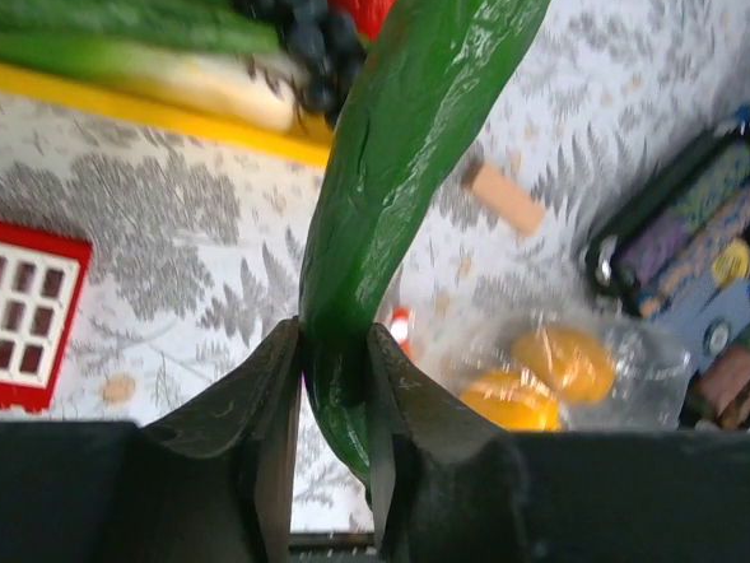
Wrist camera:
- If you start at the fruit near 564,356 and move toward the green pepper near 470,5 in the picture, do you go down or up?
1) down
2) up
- 2
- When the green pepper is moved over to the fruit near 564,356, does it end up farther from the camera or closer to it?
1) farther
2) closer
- 1
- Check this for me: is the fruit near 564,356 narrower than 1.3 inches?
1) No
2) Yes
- 1
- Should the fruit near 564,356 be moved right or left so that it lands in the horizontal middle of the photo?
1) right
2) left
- 2
